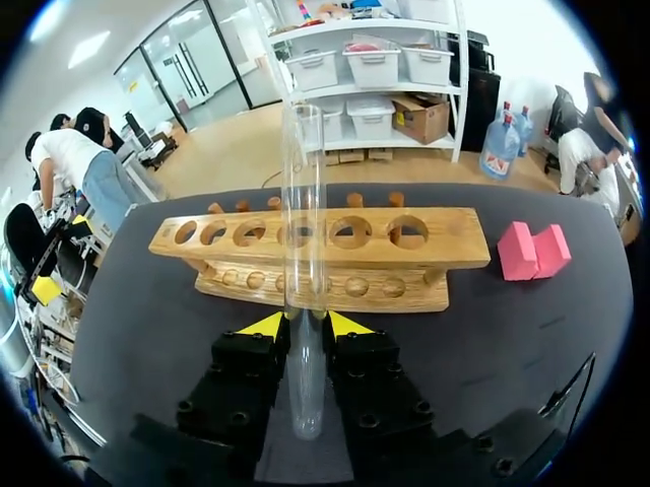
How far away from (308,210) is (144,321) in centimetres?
26.5

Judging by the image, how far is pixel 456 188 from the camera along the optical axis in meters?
0.21

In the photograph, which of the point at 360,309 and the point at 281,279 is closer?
the point at 360,309

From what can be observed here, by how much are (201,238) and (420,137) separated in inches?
57.13

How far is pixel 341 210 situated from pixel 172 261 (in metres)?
0.25

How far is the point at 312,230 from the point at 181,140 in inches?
161.82

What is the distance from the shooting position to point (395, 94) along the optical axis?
1151 mm

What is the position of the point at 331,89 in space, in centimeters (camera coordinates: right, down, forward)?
(11.4, -86.1, 104.3)

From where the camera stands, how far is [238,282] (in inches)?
7.42

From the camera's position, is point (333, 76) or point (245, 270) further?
point (333, 76)

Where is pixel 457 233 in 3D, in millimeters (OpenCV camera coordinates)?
(74, -1, 91)

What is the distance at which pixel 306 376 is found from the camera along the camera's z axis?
3.45 inches

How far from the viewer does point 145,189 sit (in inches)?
49.30

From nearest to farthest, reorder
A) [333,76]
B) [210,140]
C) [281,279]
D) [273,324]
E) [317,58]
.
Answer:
1. [273,324]
2. [281,279]
3. [317,58]
4. [333,76]
5. [210,140]

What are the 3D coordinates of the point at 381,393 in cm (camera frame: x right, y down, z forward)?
(2.2, 5.1, 5.3)

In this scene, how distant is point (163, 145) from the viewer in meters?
2.68

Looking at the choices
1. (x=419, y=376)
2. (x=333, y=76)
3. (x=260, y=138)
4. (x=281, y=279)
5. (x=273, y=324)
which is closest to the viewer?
(x=273, y=324)

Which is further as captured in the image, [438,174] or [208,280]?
[438,174]

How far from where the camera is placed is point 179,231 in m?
0.15

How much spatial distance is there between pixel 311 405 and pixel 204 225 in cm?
13.4

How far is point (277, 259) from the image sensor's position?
0.361ft

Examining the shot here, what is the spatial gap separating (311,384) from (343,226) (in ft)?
0.28

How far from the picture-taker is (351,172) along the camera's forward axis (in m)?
1.41
